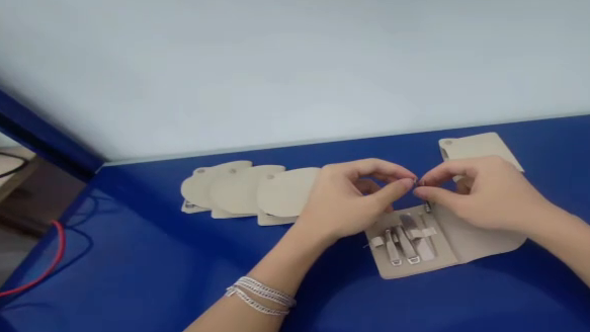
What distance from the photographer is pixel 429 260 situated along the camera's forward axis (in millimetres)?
261

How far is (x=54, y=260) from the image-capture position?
426 mm

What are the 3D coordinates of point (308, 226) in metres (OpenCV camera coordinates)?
(0.008, 0.063, 0.264)

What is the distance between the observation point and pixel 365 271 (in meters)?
0.276

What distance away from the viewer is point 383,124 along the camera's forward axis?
2.079 ft

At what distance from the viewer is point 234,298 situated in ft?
0.774

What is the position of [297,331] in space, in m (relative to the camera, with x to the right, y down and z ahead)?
(-0.006, 0.182, 0.246)

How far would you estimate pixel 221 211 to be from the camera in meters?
0.416

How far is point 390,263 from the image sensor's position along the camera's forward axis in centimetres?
27.3

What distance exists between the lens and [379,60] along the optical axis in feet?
2.302

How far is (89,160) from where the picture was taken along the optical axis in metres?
0.599

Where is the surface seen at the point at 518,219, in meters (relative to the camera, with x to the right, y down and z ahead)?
(0.171, 0.047, 0.214)
